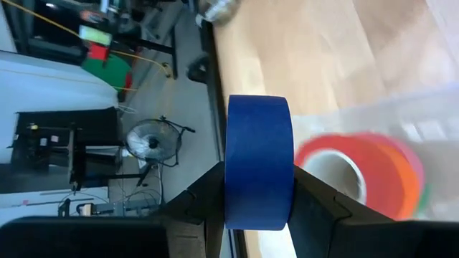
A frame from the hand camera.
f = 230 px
Query: How long is it, the blue tape roll (meters)? Round it. Tell me briefly.
Result: Along its longest axis, the blue tape roll measures 0.06 m.
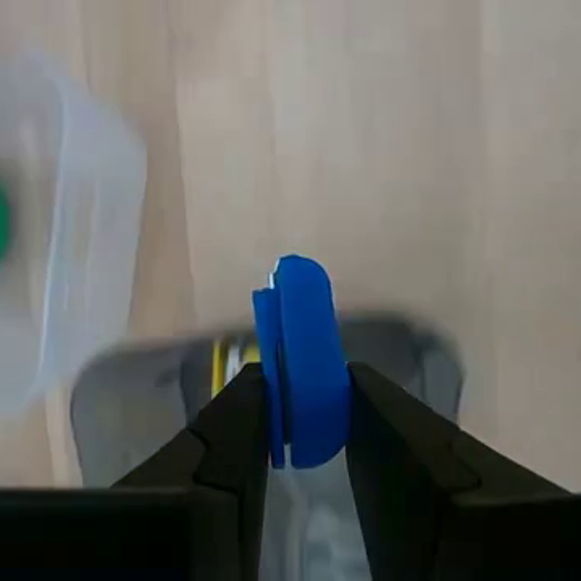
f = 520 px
Query: How long is it, the blue stapler (meters)? Round it. Tell me briefly.
Result: Along its longest axis, the blue stapler measures 0.04 m.
